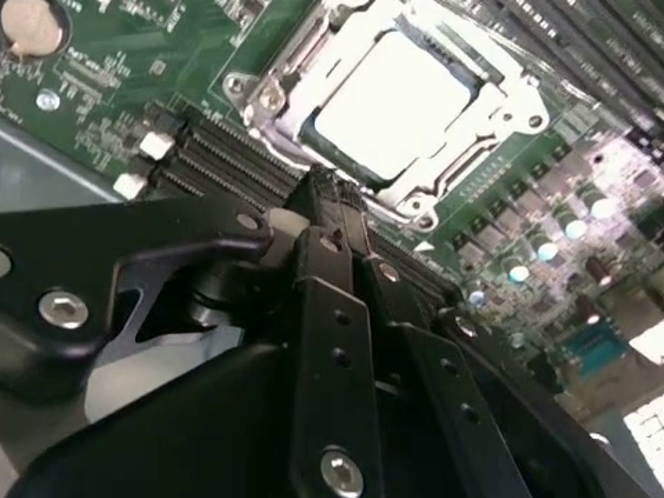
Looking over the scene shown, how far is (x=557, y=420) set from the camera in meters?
0.103

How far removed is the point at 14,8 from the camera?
166 millimetres

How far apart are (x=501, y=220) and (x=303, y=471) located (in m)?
0.179

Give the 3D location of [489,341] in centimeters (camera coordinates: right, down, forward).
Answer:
(3.3, 2.0, 12.0)

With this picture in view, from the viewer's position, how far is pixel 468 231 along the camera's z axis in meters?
0.230

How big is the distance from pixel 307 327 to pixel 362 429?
0.020 m

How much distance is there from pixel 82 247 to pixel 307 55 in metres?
0.124

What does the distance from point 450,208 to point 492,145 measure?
3.1 cm

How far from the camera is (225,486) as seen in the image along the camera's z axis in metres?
0.062

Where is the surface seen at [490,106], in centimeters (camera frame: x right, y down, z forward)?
(5.5, -4.9, 19.3)

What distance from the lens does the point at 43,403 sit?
0.067 metres

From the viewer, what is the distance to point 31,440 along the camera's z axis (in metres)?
0.062

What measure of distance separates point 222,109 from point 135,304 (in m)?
0.122

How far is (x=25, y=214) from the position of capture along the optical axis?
78mm

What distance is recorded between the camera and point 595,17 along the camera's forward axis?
0.598 ft

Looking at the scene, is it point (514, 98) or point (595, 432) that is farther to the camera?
point (595, 432)

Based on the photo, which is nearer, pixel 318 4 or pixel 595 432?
pixel 318 4

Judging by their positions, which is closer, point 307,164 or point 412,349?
point 412,349

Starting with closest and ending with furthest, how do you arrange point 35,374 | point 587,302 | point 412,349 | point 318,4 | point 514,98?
point 35,374
point 412,349
point 318,4
point 514,98
point 587,302

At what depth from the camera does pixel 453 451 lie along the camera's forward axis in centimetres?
7.6

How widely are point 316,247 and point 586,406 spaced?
0.200m

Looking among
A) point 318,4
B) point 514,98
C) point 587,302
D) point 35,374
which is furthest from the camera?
point 587,302

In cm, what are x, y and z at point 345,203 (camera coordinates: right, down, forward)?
(0.4, -1.2, 14.9)
